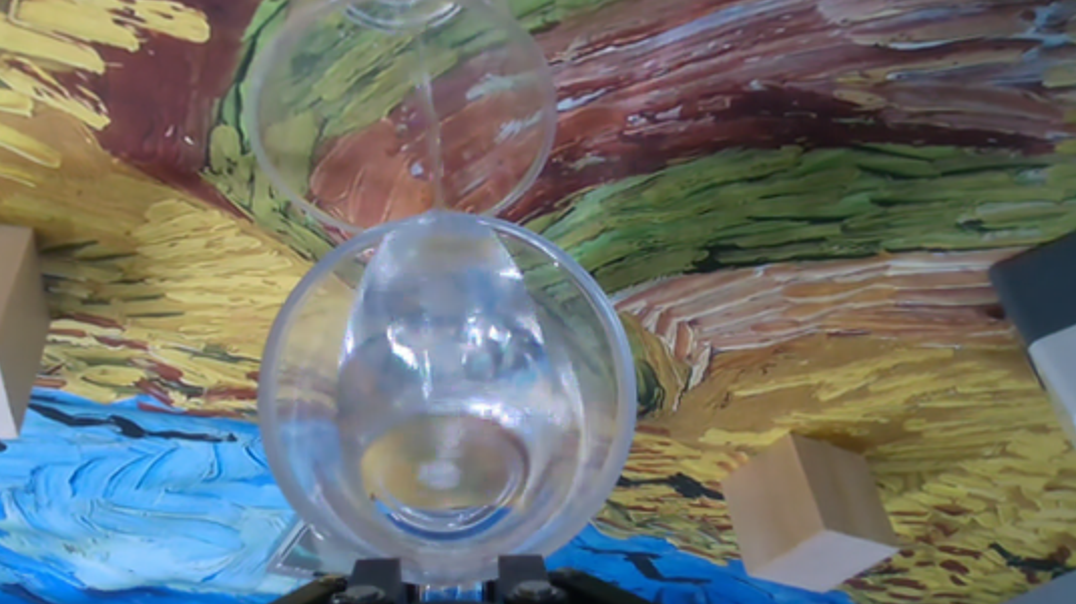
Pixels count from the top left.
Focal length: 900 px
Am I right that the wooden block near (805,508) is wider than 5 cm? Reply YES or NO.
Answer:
YES
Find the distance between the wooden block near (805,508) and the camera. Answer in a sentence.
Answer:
Relative to the camera, the wooden block near (805,508) sits at a depth of 48.2 cm.
